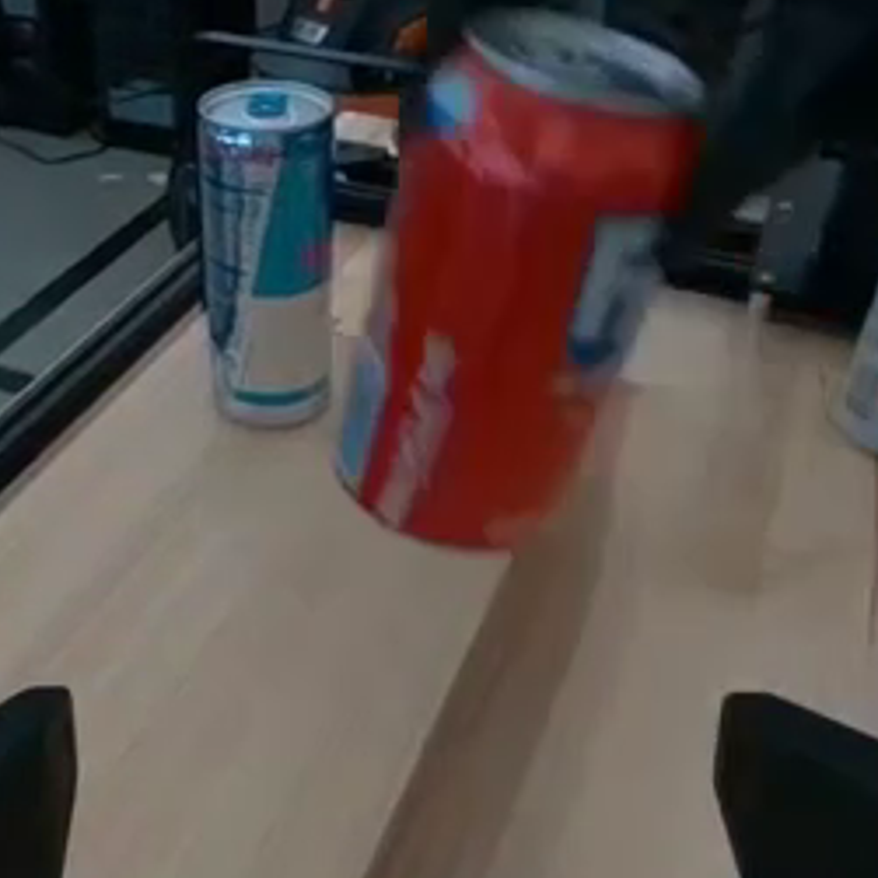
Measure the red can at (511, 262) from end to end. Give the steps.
True span ≈ 12.7 cm
Edge pixels: (418, 537), (593, 23)
Span in pixels = √((593 − 418)² + (537 − 23)²) = 543 px
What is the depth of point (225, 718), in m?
0.38
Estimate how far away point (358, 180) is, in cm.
78.5
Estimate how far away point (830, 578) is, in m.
0.50
